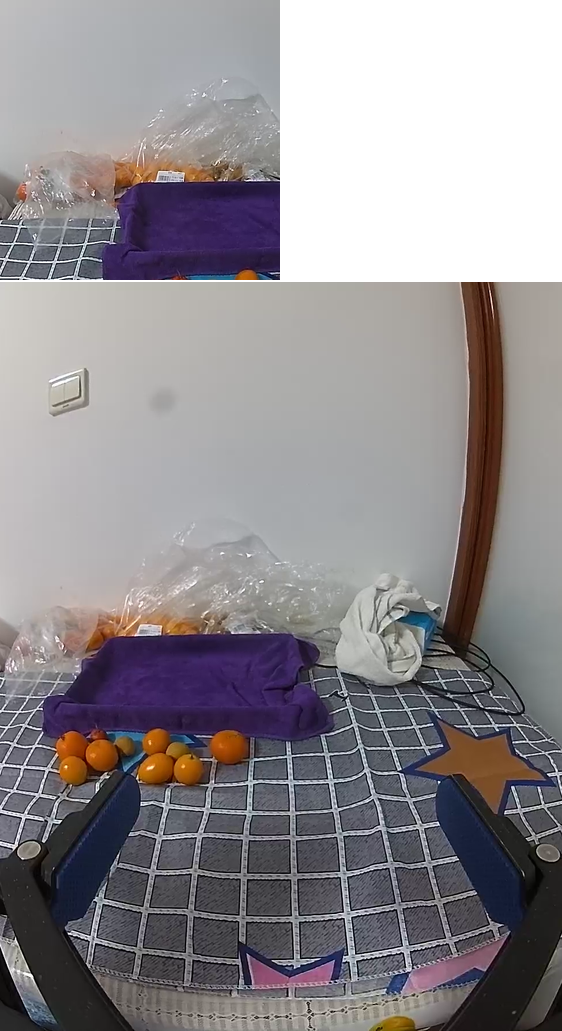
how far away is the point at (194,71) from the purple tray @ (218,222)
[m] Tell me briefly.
roughly 0.323 m
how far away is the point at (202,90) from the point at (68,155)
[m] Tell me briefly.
roughly 0.308 m
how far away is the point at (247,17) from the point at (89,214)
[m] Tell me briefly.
roughly 0.502 m
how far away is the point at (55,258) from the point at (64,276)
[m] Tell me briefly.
roughly 0.054 m
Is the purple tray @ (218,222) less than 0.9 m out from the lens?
Yes.
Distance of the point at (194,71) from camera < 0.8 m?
Yes.
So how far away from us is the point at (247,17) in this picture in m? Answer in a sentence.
The point at (247,17) sits about 0.593 m away.
